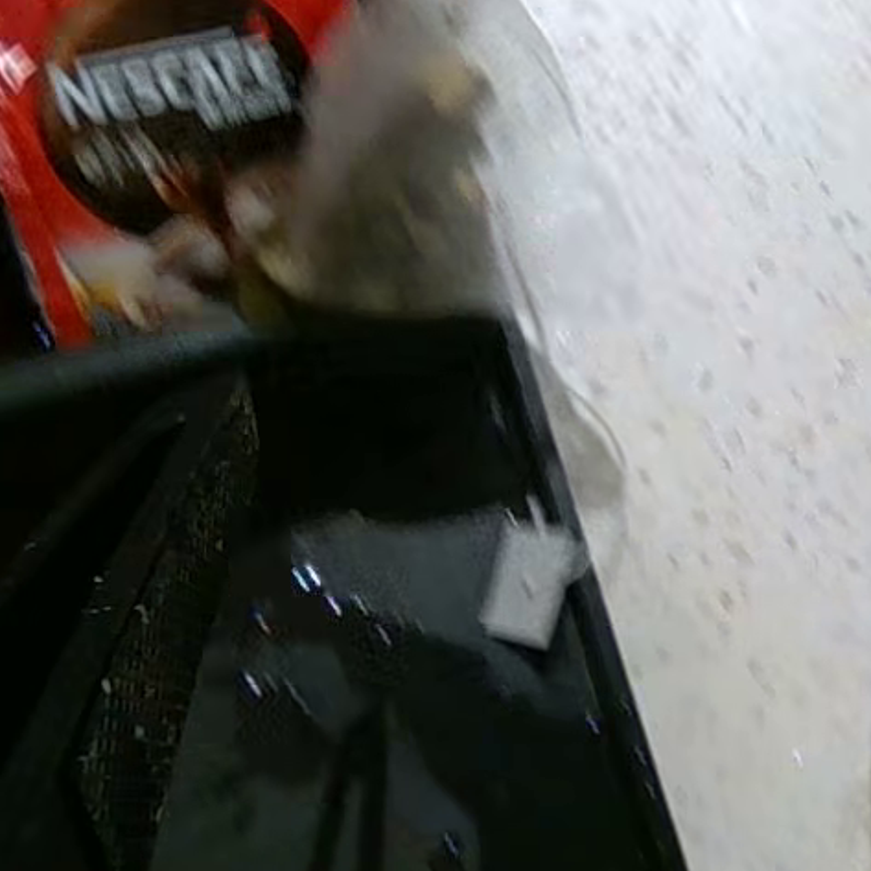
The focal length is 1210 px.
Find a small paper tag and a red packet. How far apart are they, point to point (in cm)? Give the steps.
Small paper tag: at (527, 584), depth ≈ 22.4 cm
Red packet: at (146, 80), depth ≈ 19.2 cm
Difference across the image ≈ 10.2 cm
Depth difference = 22.4 - 19.2 = 3.2 cm
Total distance = √(difference across the image² + depth difference²) = √(10.2² + 3.2²) = 10.7 cm
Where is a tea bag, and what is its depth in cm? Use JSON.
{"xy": [382, 197], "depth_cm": 15.8}
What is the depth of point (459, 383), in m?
0.234
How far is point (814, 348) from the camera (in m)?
0.252
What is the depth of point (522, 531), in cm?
22.9
